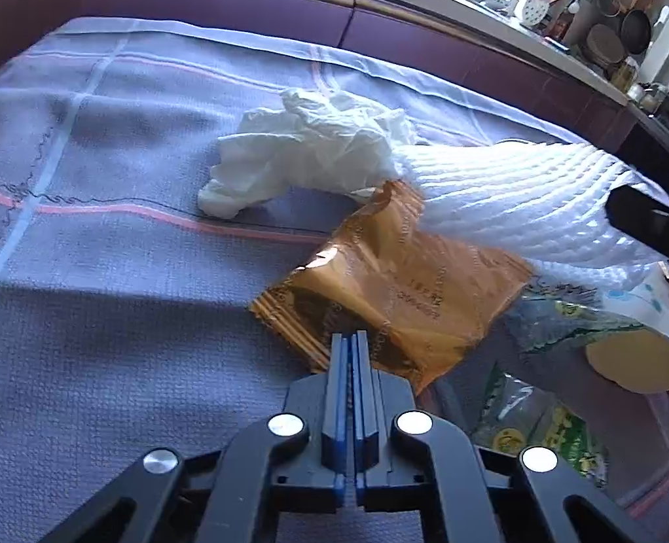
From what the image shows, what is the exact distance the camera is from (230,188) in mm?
151

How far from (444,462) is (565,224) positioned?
10.9cm

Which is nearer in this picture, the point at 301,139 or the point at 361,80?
the point at 301,139

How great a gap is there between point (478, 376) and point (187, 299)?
0.12 m

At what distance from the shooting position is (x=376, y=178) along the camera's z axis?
150 millimetres

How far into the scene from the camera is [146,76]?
0.690 ft

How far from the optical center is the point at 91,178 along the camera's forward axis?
14.8 centimetres

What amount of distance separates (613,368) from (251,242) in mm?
181

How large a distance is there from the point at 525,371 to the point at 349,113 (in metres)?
0.14

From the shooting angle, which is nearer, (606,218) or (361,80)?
(606,218)

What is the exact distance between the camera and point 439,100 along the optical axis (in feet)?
1.14

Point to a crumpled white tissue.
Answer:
[302,152]

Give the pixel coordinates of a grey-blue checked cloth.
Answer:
(15, 224)

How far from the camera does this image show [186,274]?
137mm

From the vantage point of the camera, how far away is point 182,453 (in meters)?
0.10

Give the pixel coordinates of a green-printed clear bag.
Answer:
(545, 420)

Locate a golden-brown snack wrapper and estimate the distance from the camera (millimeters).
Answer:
[409, 288], 133 millimeters

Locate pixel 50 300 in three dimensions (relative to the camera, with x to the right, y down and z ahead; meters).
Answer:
(-0.093, 0.011, 0.107)

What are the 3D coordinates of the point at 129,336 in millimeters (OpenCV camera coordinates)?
(-64, 21, 113)

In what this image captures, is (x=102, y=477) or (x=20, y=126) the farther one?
(x=20, y=126)

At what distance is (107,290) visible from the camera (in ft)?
0.39
